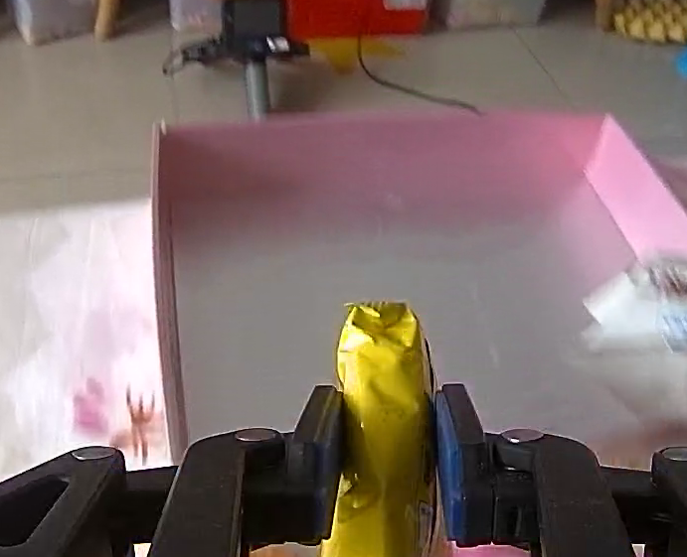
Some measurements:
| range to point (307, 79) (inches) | 41 |
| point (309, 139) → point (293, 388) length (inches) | 5 |
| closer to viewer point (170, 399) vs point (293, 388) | point (170, 399) |
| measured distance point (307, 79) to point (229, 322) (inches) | 31 |
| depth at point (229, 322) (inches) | 13 |
